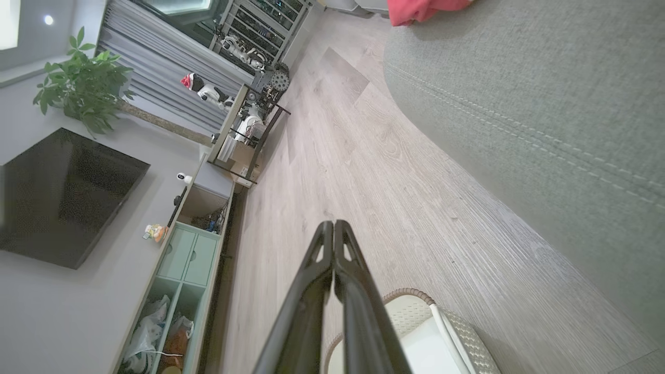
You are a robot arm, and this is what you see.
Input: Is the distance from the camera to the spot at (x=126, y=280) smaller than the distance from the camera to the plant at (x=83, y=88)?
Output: yes
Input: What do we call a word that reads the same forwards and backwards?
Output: A word that reads the same both ways is called a palindrome.
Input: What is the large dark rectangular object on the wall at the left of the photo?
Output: A TV
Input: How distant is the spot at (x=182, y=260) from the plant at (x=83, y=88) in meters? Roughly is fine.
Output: 2.6 m
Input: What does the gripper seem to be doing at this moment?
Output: Its fingers are closed above the floor near a basket, and no clear task can be seen.
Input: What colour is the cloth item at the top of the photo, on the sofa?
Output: Red
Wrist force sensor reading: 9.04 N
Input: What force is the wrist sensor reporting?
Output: The wrist sensor is reporting 9.04 N.
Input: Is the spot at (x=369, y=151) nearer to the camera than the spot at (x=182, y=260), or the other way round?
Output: the spot at (x=369, y=151)
